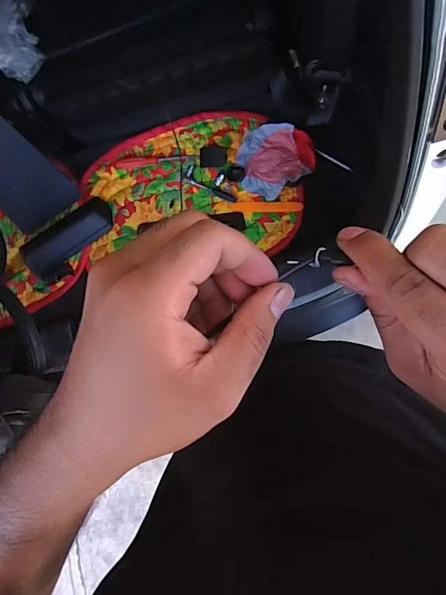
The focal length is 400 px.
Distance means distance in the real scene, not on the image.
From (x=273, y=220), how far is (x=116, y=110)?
1.336 feet

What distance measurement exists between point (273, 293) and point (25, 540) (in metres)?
0.170

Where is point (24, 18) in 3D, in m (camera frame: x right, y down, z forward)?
(-0.393, -0.552, 0.800)

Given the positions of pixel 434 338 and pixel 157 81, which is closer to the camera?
pixel 434 338

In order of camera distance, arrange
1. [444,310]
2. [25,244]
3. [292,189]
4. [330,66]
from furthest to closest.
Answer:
[25,244], [292,189], [330,66], [444,310]

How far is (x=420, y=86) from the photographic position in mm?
360

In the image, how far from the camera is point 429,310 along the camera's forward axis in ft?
0.517

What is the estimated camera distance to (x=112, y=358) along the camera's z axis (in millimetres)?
166

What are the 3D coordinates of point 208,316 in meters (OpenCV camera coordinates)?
(-0.008, 0.010, 0.217)

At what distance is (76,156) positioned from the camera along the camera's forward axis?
97.5cm

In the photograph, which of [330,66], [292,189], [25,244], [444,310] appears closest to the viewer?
[444,310]

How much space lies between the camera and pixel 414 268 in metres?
0.165

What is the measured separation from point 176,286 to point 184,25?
84.9cm

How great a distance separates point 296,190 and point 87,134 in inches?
18.85

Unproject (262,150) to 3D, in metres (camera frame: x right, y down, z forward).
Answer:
(0.085, -0.314, 0.863)

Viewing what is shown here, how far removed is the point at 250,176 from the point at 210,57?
24.1cm

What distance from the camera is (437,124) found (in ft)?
1.292

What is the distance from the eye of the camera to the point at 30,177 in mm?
889

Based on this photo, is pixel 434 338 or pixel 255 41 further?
pixel 255 41

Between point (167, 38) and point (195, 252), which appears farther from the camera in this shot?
point (167, 38)

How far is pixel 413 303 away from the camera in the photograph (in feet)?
0.527

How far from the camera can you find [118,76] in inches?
31.82

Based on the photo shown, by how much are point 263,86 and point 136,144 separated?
1.008ft
